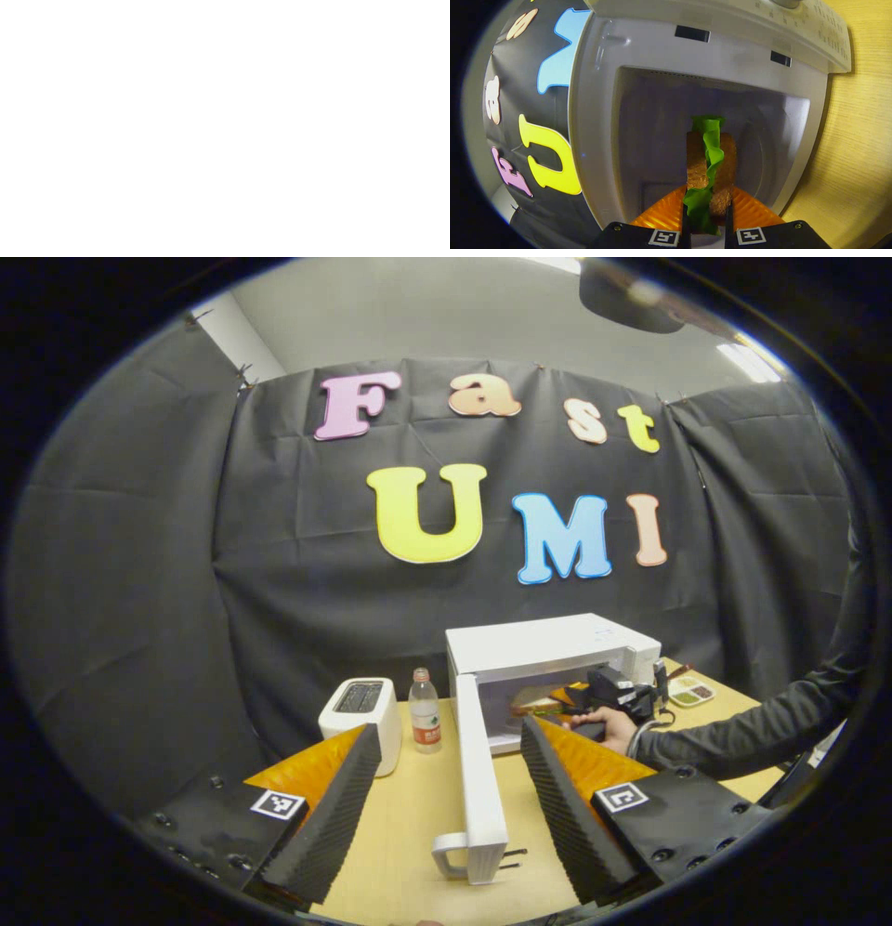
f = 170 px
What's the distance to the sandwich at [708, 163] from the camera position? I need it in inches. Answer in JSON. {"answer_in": 4.3}
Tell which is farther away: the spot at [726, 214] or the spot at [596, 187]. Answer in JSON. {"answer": "spot at [596, 187]"}
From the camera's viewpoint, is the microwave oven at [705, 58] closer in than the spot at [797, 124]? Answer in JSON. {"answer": true}
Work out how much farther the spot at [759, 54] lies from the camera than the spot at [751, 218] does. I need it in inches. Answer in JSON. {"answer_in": 1.0}
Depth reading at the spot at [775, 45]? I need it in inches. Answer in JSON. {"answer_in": 3.6}
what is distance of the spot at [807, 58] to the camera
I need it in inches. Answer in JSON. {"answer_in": 3.7}
